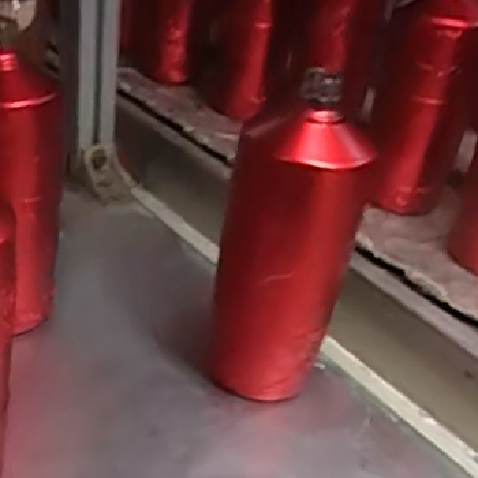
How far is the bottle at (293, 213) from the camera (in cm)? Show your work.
Edges: (327, 68), (251, 399)
True size ≈ 22.0 cm
Size in the image = √((327 − 251)² + (399 − 68)²) = 340 px
Focal length ≈ 770 px
Depth = focal length × true size ÷ size in the image = 770 × 22.0 ÷ 340 = 49.8 cm
